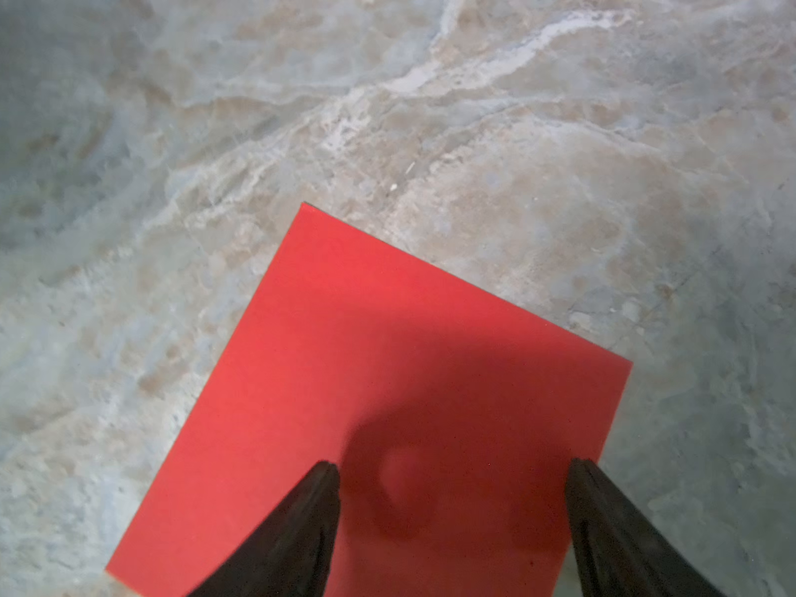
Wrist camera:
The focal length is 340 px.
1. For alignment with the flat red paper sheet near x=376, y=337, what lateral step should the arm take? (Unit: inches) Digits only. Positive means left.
0.9
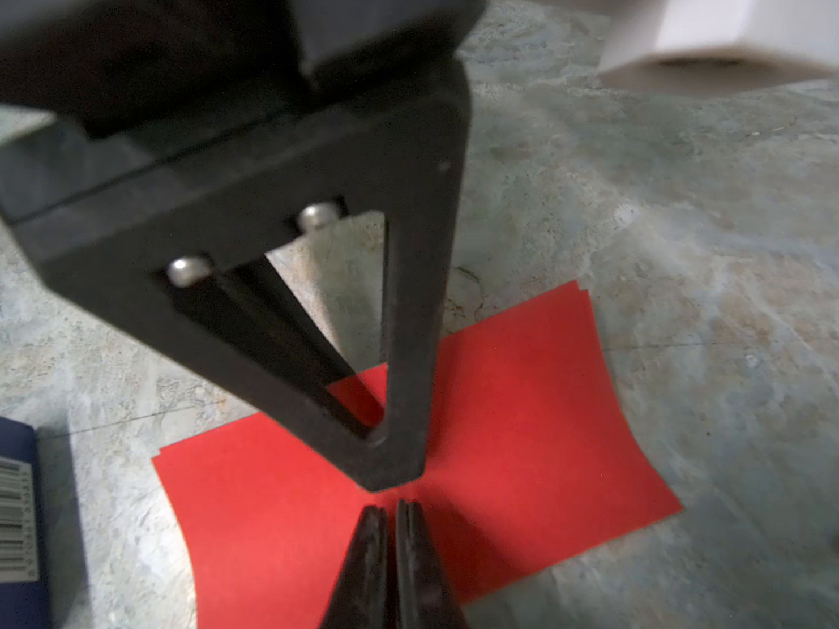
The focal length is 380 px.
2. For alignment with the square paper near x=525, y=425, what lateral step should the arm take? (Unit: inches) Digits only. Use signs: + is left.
-1.5
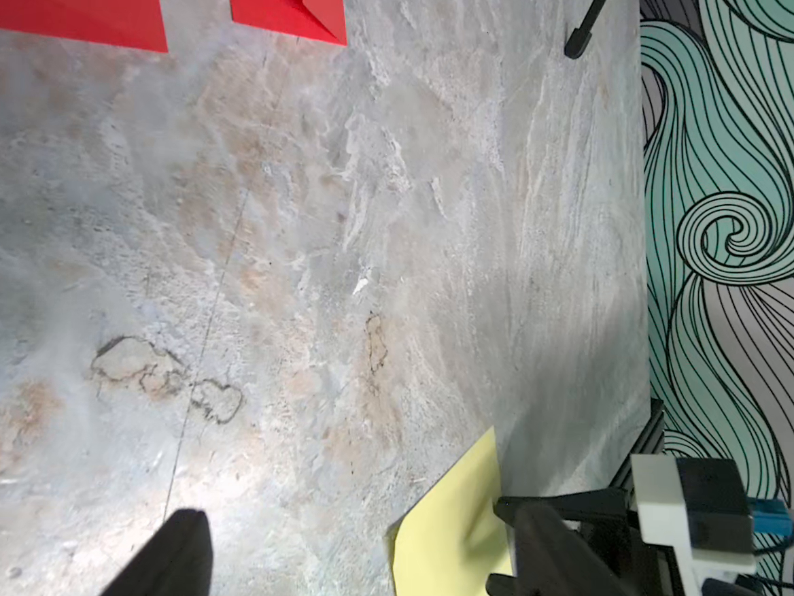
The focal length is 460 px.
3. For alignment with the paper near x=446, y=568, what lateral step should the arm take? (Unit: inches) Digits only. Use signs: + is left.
-2.1
